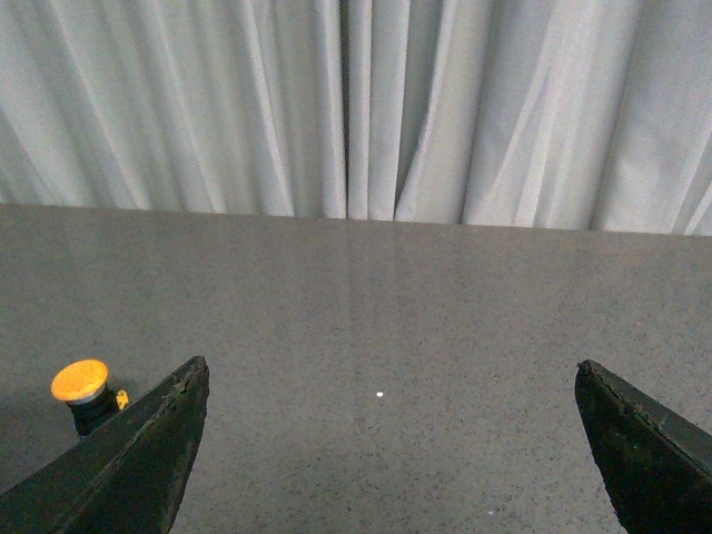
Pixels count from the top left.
[request] how do i move the hand so it points straight at the yellow button at (80, 378), left/right and up/down
Tell me briefly.
[reply] Approximately 213 millimetres left and 162 millimetres down.
[request] How much approach distance remains between the fingertips and the yellow button at (80, 378)? Tell me briefly.
[reply] About 166 millimetres.
